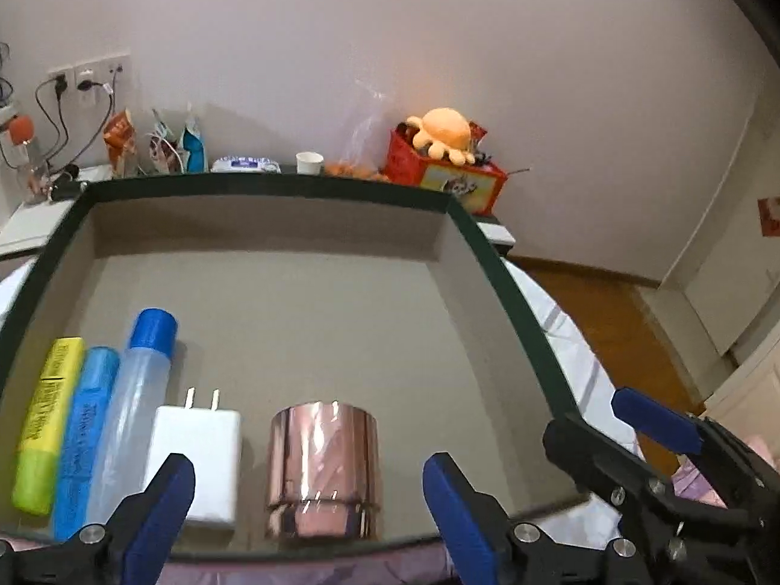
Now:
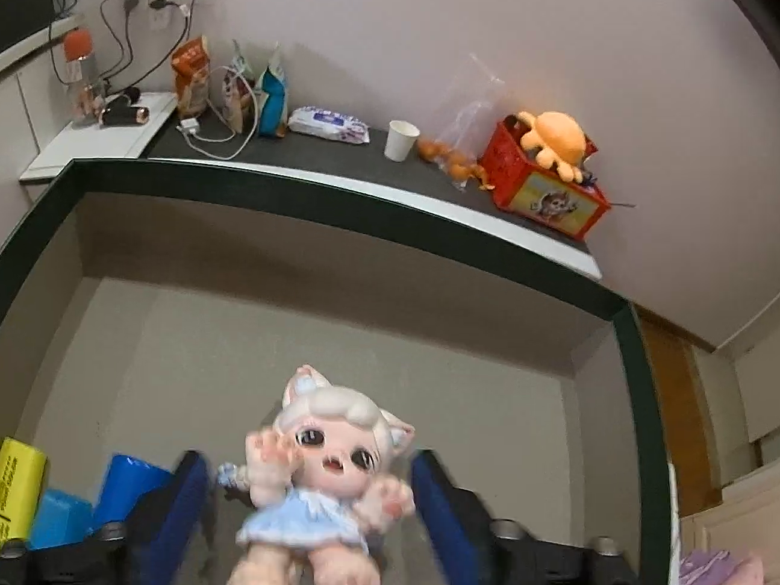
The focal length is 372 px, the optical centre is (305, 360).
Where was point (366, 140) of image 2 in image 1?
[279, 172]
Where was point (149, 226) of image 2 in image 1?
[137, 219]
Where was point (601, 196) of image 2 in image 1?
[497, 170]
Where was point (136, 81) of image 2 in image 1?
[73, 159]
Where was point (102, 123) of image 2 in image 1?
[51, 200]
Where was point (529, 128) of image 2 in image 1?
[417, 129]
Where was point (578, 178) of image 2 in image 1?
[470, 159]
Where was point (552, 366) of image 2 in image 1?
[414, 256]
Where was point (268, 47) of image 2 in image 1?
[183, 111]
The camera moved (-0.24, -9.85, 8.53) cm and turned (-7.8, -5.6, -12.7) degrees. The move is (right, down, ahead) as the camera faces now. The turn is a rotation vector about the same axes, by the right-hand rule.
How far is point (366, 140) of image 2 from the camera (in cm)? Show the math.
Same point in image 1: (279, 172)
Lens distortion: too large to triangulate
Depth by eye ≈ 78.8 cm
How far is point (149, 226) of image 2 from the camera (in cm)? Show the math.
Same point in image 1: (137, 219)
Lens distortion: too large to triangulate
Depth by eye ≈ 14.4 cm
